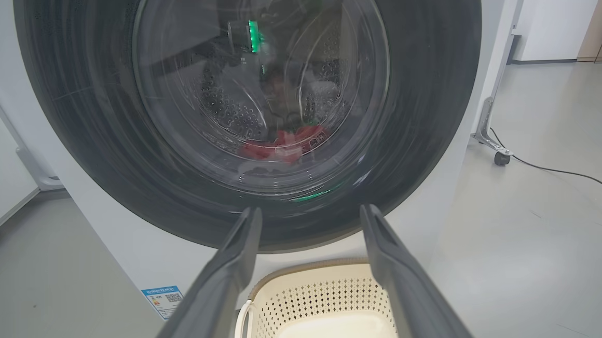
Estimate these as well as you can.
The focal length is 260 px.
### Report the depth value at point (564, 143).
107.9 centimeters.

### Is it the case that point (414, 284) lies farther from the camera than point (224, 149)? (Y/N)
N.

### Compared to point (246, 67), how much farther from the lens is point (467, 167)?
60.7 centimeters.

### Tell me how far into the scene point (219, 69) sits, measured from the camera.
33.7 centimeters.

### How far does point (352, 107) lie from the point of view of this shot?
36.1 centimeters.

